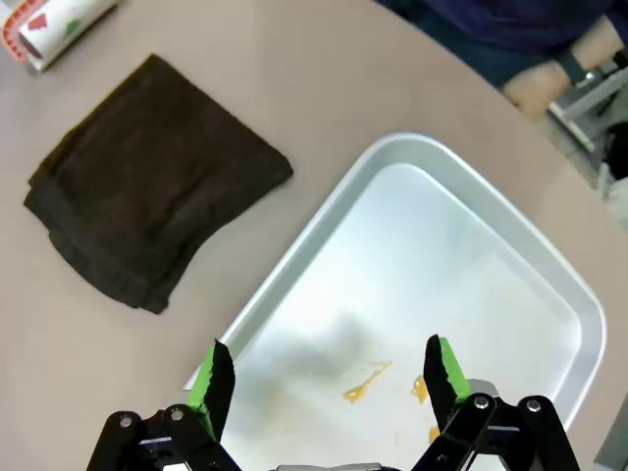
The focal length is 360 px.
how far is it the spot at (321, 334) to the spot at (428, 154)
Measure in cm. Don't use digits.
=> Sixteen centimetres.
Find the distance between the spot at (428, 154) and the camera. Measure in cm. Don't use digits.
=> Twenty-six centimetres.
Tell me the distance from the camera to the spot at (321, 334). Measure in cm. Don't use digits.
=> Twenty-four centimetres.
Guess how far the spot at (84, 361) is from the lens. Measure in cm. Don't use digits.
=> Twenty-two centimetres.
